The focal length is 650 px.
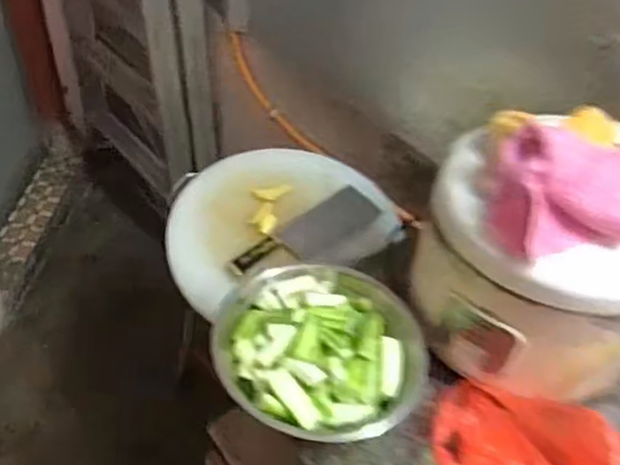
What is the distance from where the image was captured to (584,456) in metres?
0.731

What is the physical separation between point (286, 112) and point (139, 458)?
897mm

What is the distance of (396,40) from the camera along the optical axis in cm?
116.5

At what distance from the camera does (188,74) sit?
156.6cm

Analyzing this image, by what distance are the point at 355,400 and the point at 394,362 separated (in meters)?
0.073

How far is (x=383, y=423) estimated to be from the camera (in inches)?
29.29

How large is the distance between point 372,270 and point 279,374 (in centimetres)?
29.8

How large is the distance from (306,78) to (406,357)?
738 mm

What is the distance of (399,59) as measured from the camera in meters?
1.175

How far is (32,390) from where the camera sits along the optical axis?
1746 millimetres

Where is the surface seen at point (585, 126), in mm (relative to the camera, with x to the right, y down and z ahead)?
(259, -104, 698)

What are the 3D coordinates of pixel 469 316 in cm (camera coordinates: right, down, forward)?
(16.1, 8.9, 74.3)

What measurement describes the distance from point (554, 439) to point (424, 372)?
0.469 feet

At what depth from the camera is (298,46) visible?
1.341m

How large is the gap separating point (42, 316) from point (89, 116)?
717 mm

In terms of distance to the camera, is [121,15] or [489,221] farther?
[121,15]

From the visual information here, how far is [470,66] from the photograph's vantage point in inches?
42.39

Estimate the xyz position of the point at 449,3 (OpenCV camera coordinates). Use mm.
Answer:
(206, -359, 1070)

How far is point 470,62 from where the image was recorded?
3.529 ft
